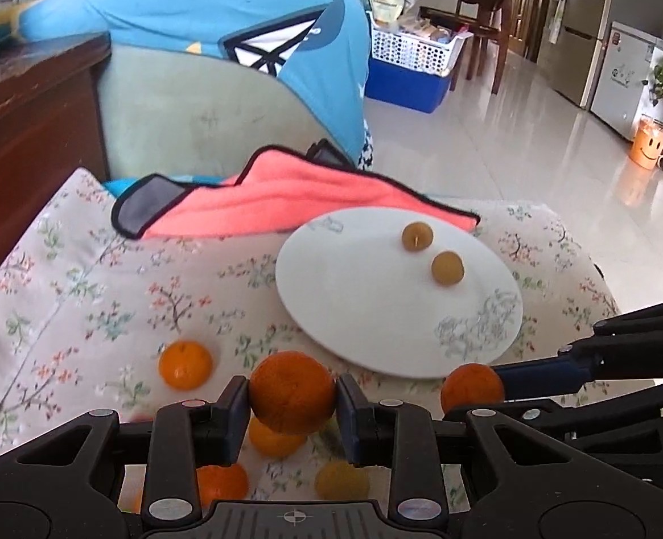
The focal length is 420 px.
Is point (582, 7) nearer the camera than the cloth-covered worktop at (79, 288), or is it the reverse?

The cloth-covered worktop at (79, 288)

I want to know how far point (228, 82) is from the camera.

424mm

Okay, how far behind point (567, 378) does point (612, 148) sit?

1819mm

